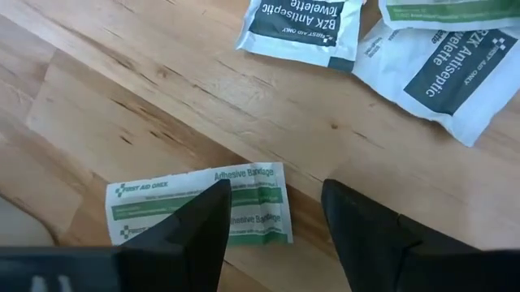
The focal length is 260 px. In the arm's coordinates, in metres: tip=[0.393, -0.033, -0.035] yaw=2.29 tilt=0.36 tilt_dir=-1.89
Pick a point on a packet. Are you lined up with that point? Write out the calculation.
Packet: pixel (304, 31)
Where the gripper would land: (286, 193)
Offset right in the picture ≈ 0.007 m
Offset up in the picture ≈ 0.063 m
Picture right, in the arm's axes = (cos(yaw), sin(yaw)) = (cos(2.29), sin(2.29)) = (-0.659, 0.752)
Picture up, in the arm's axes = (-sin(yaw), cos(yaw)) = (-0.752, -0.659)
Move = offset right · picture right + offset up · picture up = 0.007 · (-0.659, 0.752) + 0.063 · (-0.752, -0.659) = (-0.052, -0.036) m
New position = tip + move = (0.393, -0.033) + (-0.052, -0.036) = (0.341, -0.069) m
Length of the move = √((-0.052)² + (-0.036)²) = 0.063 m
Lined up (within 0.02 m)? 0.063 ≥ 0.02, so no
